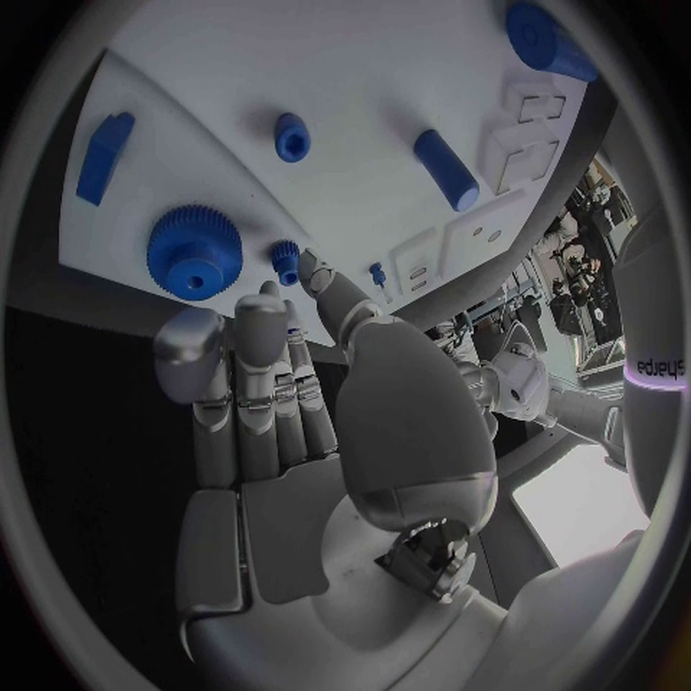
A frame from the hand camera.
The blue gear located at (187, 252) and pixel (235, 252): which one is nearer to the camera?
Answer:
the blue gear located at (187, 252)
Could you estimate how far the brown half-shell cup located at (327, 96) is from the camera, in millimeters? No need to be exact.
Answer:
I don't see the brown half-shell cup anywhere in the frame.
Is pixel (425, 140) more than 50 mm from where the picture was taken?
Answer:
yes
